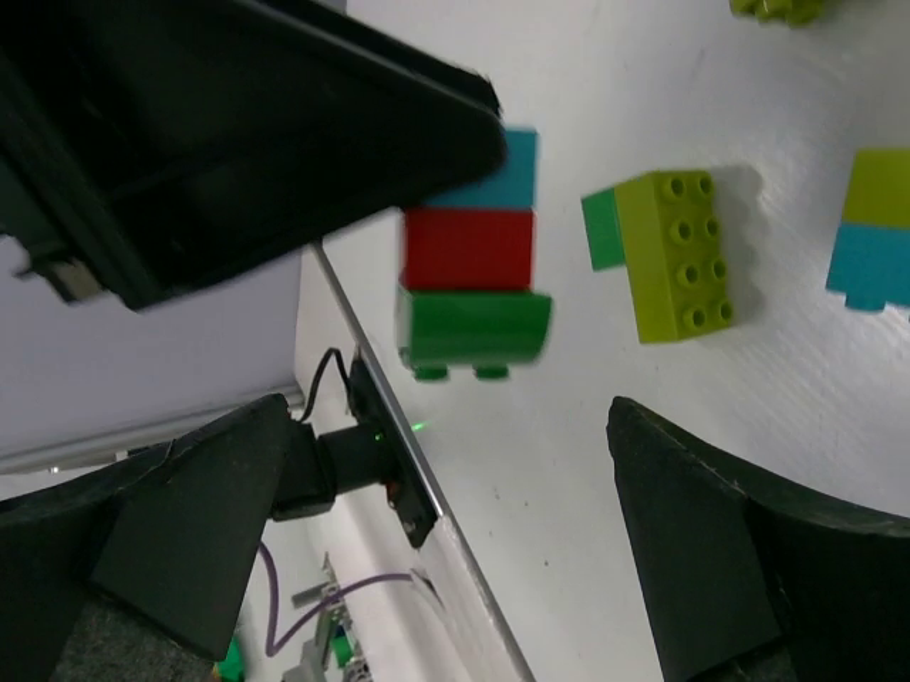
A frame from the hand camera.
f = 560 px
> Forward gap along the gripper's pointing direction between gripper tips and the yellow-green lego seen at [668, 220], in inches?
3.2 inches
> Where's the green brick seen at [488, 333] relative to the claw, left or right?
right
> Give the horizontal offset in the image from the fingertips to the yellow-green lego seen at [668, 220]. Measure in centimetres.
7.8 centimetres to the right
